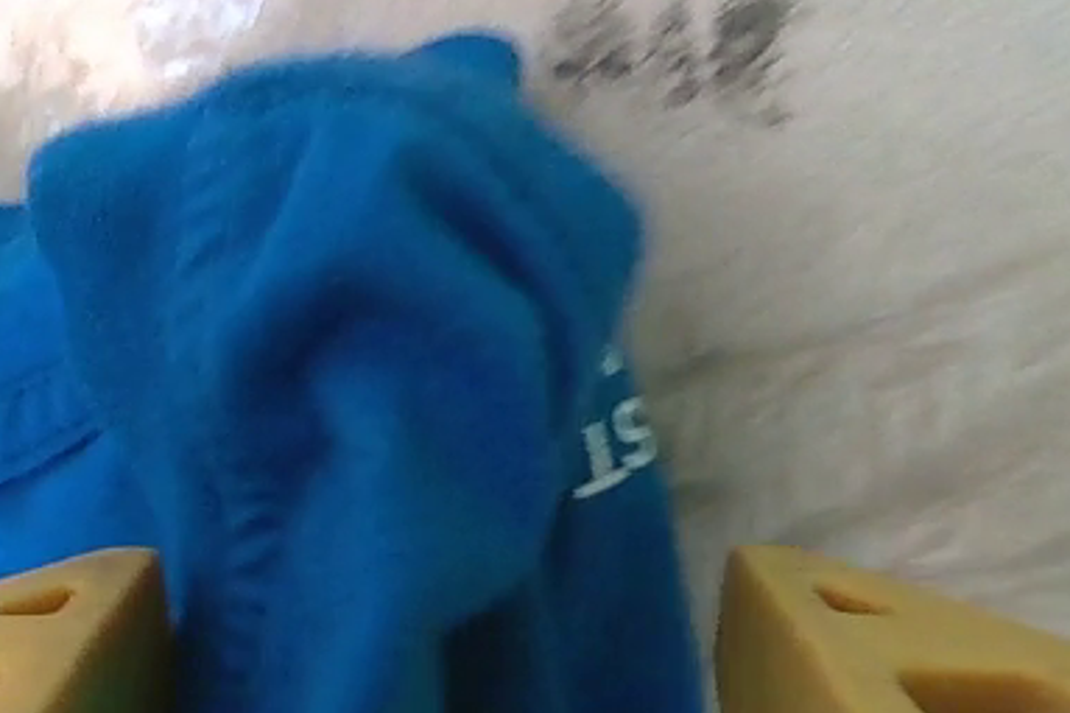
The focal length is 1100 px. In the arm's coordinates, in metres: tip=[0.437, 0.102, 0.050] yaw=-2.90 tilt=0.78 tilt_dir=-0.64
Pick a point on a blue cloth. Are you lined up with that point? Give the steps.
Blue cloth: at (280, 336)
Where the gripper would land if lowered vertically: (445, 600)
Error right in the picture ~ -0.007 m
Error up in the picture ~ 0.022 m
Picture right, in the arm's axes = (cos(yaw), sin(yaw)) = (cos(-2.90), sin(-2.90)) = (-0.971, -0.239)
Picture up, in the arm's axes = (-sin(yaw), cos(yaw)) = (0.239, -0.971)
Move = error right * picture right + error up * picture up = -0.007 * (-0.971, -0.239) + 0.022 * (0.239, -0.971) = (0.012, -0.020) m
Target = tip + move = (0.437, 0.102) + (0.012, -0.020) = (0.449, 0.082) m
Distance to move = sqrt(0.012**2 + (-0.020)**2) = 0.023 m
Lined up (within 0.02 m)? 0.023 >= 0.02, so no
